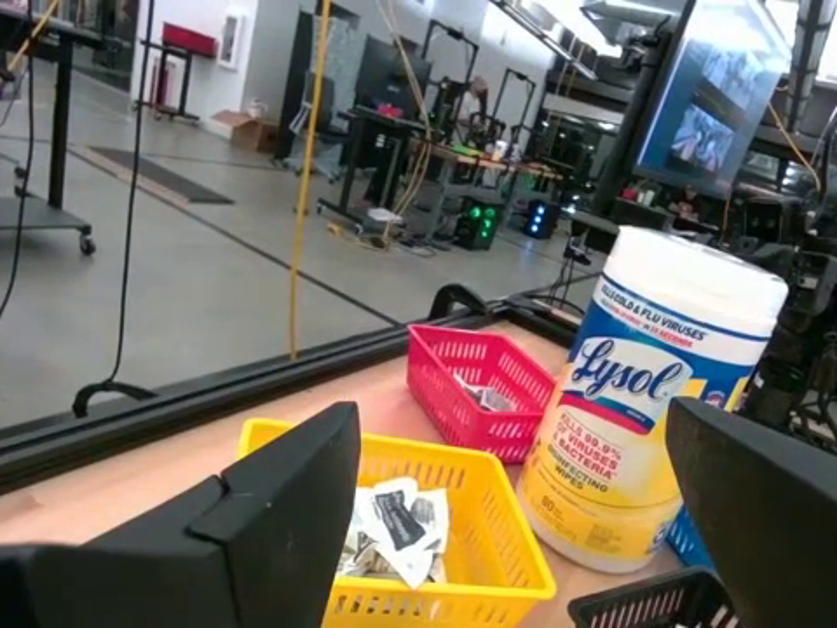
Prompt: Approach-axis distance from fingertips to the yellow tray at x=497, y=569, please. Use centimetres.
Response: 13.4

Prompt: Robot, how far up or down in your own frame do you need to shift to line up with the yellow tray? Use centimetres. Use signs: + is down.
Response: 16.6

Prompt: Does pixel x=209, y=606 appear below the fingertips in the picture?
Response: yes

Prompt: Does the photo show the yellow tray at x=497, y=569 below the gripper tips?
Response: yes

